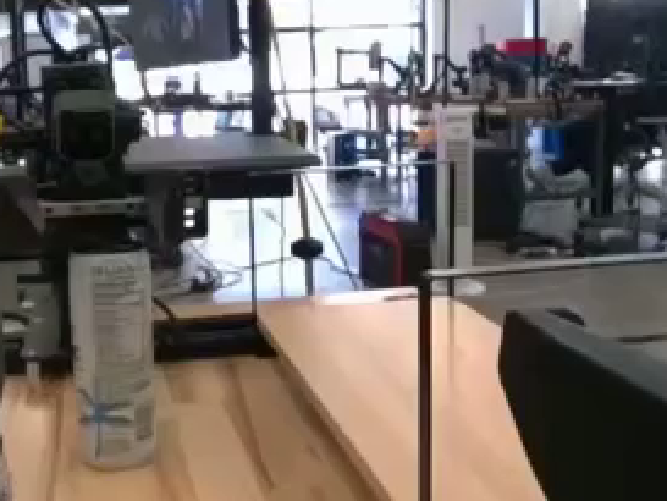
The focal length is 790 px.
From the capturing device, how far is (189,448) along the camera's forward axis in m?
0.59

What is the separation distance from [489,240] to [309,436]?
4562 mm

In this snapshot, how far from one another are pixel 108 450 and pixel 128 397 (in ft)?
0.14

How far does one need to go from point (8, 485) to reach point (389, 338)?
0.47 m

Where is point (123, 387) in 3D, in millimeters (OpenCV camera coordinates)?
(-147, 96, 542)

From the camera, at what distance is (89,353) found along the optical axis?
537mm

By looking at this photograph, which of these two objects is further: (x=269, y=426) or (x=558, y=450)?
(x=269, y=426)

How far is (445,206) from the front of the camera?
4078 mm

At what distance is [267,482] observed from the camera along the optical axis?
54.9 cm

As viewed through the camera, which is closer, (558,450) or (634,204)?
(558,450)

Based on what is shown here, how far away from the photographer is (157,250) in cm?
57.0

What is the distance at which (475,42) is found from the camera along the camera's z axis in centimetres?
535.7

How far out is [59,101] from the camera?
0.56 meters

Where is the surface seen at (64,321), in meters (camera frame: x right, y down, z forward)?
(-0.263, 0.070, 0.746)

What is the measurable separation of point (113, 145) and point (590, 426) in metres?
0.51

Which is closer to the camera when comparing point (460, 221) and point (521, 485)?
point (521, 485)

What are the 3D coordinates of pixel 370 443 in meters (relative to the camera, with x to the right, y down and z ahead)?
(0.020, 0.119, 0.512)

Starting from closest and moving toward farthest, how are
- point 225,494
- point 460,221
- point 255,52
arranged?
1. point 225,494
2. point 255,52
3. point 460,221

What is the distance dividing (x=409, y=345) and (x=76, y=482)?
11.39 inches

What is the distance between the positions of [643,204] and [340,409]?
5313 mm

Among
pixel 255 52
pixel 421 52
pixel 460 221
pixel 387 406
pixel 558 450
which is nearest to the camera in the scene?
pixel 558 450

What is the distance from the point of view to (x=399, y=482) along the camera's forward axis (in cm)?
46.7

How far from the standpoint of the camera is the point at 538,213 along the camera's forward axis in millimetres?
5334
